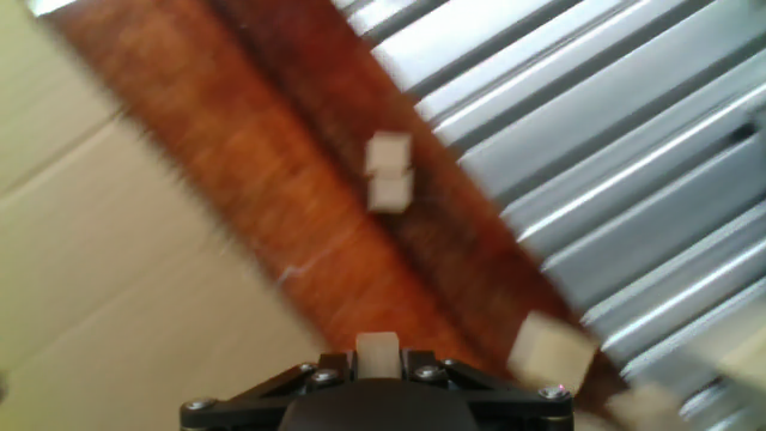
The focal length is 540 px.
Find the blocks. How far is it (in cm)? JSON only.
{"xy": [388, 174], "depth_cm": 29.3}
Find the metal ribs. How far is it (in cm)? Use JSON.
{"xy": [622, 156], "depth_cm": 31.7}
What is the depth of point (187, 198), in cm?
30.1
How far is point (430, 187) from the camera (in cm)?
31.2
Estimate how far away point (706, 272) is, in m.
0.320
